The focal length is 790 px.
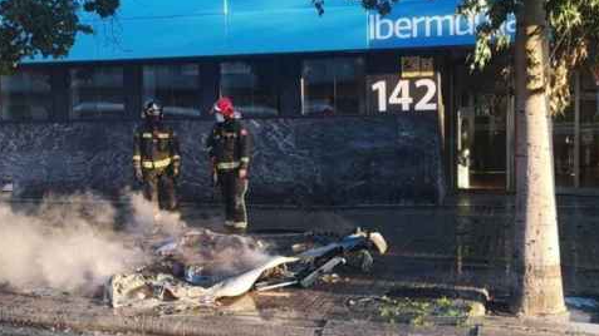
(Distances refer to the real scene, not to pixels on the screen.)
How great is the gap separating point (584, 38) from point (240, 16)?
7.98 metres

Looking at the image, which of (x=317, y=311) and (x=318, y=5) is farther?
(x=318, y=5)

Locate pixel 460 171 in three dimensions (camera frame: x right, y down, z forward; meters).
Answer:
(3.17, 0.06, 15.46)

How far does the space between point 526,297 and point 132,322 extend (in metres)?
3.34

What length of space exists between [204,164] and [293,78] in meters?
2.29

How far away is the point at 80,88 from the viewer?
1529cm

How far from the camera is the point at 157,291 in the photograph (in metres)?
7.31

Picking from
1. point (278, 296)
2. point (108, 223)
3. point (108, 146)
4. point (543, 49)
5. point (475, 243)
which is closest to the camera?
point (543, 49)

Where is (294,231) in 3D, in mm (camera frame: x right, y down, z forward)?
(-67, 851, 10602)

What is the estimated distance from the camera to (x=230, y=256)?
8.42m

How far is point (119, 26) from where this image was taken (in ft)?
46.5

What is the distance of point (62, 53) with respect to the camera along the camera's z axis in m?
8.96

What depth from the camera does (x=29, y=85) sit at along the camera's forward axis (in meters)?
15.6

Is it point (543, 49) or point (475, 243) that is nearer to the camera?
point (543, 49)

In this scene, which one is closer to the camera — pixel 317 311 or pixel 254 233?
pixel 317 311

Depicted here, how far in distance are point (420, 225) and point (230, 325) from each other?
569 centimetres

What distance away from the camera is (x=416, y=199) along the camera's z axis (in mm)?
13574

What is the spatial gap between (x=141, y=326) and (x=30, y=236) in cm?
473

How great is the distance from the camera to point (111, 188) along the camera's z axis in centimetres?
1498

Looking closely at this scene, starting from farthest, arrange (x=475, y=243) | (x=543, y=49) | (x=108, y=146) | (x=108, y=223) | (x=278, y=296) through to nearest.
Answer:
(x=108, y=146) > (x=108, y=223) > (x=475, y=243) > (x=278, y=296) > (x=543, y=49)

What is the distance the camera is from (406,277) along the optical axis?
8.17 meters

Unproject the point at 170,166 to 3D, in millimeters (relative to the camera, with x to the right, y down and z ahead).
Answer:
(-1935, -27, 11934)

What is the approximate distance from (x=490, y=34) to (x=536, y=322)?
239cm
